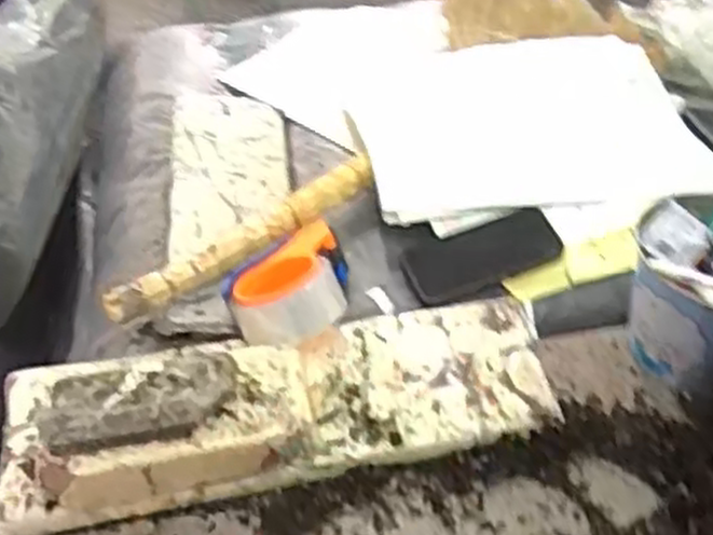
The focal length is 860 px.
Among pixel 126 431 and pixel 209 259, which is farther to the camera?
pixel 209 259

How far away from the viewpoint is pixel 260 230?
2.986 ft

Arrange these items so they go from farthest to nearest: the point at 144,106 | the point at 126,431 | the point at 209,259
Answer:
the point at 144,106 > the point at 209,259 > the point at 126,431

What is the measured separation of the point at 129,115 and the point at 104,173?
0.089 meters

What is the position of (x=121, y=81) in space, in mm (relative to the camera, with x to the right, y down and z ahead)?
(-324, -263, 1272)

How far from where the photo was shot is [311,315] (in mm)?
797

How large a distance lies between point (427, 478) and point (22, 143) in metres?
0.563

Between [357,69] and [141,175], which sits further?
[357,69]

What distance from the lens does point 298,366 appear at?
75.8 cm

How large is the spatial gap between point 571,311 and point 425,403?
215 millimetres

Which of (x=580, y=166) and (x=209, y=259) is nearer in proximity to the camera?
(x=209, y=259)

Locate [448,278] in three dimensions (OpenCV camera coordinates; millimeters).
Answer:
(100, 12, 917)

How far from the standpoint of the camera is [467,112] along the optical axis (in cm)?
121.2

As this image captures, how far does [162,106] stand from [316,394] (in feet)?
1.702

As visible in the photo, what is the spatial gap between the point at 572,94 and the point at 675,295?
476mm

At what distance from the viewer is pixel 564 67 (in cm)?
112.7

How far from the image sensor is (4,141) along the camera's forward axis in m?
0.966

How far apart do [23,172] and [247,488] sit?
1.488ft

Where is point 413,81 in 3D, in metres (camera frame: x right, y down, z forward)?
(0.083, -0.263, 1.214)

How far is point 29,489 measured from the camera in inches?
28.83

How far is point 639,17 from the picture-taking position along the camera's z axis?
4.275ft

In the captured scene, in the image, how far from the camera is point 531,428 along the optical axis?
758 mm

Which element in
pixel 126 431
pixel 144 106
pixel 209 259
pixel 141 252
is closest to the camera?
pixel 126 431
